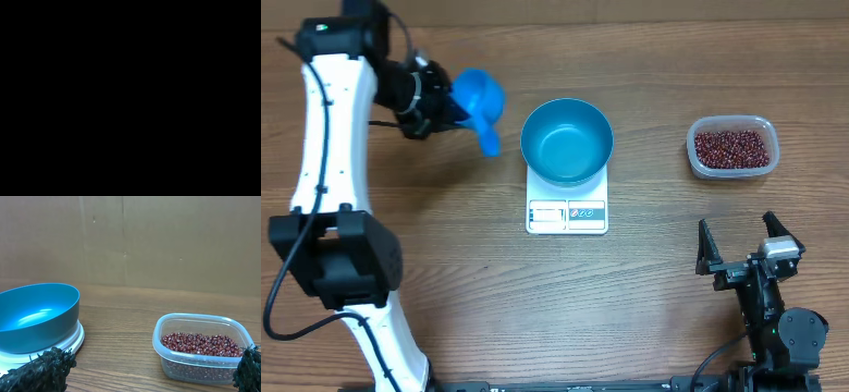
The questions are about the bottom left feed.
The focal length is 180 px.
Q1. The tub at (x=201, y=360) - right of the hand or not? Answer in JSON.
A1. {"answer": true}

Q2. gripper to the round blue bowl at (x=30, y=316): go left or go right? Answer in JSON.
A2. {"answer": "left"}

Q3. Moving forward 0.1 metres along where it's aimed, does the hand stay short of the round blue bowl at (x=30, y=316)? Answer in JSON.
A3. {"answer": true}

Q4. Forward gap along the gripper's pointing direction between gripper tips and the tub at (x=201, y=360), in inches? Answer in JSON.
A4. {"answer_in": 4}

